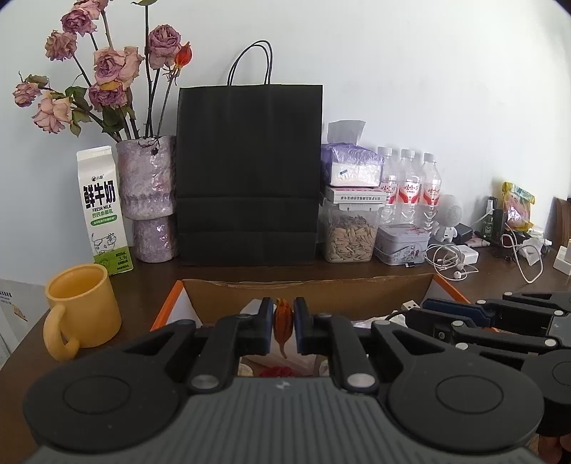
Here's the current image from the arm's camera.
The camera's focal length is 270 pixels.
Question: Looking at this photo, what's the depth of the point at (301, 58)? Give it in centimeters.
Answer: About 46.5 centimeters.

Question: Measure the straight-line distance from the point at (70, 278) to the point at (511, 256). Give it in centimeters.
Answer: About 93.4 centimeters.

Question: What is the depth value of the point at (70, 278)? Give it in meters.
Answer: About 0.277 meters.

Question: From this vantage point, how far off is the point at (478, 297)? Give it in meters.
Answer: About 0.373 meters.

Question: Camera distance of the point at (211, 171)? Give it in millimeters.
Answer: About 436 millimeters.

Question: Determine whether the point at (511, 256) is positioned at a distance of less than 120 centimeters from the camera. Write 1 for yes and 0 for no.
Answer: 1

